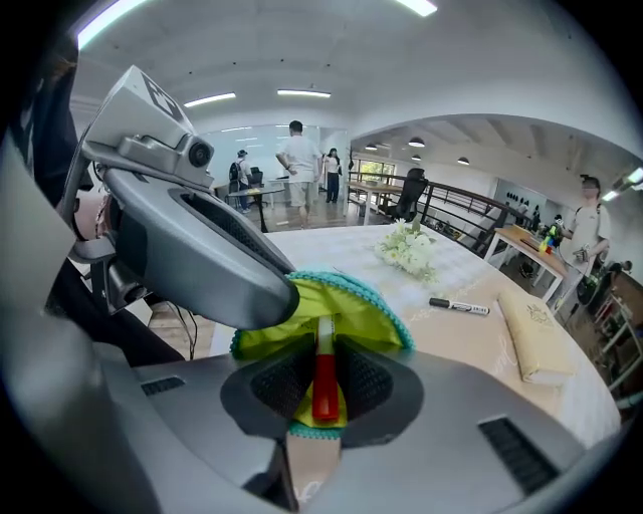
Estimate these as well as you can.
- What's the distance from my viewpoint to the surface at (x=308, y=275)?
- About 0.07 m from the camera.
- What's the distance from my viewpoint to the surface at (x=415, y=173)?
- About 1.74 m from the camera.
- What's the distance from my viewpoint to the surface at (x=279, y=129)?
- About 3.23 m from the camera.
